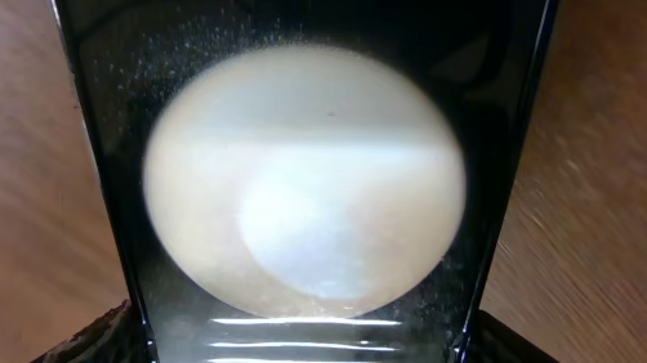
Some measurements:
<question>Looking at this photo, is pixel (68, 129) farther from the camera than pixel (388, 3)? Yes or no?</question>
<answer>Yes</answer>
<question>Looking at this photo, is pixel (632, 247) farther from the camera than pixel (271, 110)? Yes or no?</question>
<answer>Yes</answer>
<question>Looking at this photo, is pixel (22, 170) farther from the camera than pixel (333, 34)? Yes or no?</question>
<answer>Yes</answer>
